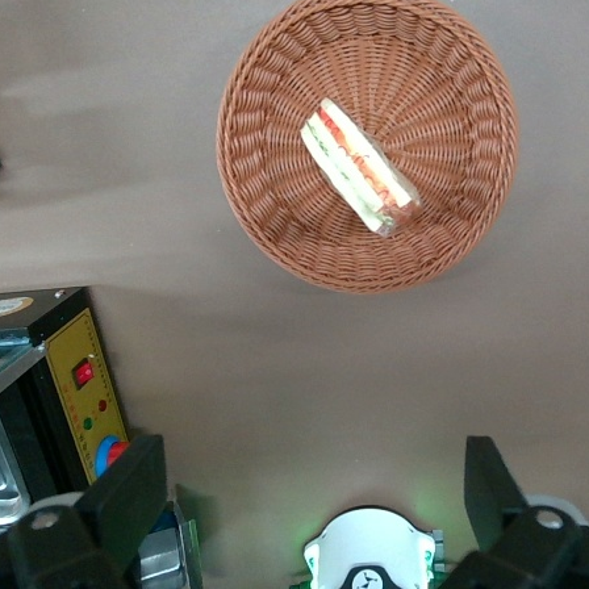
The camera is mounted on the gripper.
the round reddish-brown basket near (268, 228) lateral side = Left
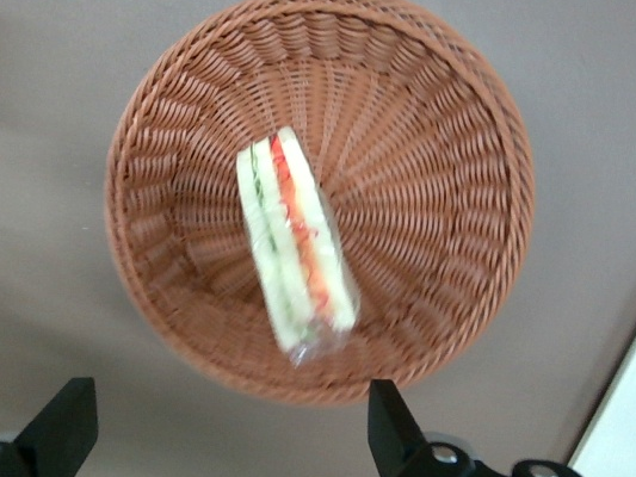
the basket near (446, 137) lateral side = Right
